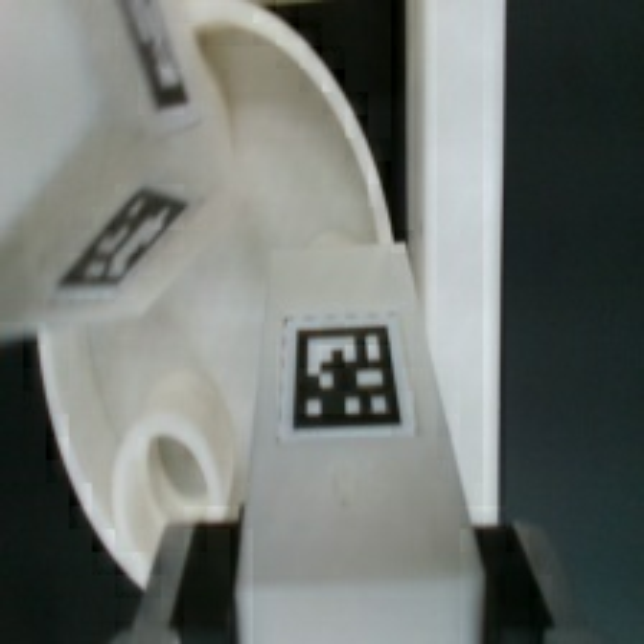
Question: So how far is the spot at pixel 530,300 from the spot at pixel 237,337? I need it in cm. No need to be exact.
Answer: 10cm

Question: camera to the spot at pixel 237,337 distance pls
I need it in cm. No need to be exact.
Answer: 15cm

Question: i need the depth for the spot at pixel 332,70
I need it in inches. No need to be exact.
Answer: 6in

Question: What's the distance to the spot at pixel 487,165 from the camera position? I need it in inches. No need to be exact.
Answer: 5in

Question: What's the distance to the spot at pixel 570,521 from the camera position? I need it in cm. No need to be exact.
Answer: 17cm

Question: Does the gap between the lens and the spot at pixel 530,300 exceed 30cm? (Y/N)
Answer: N

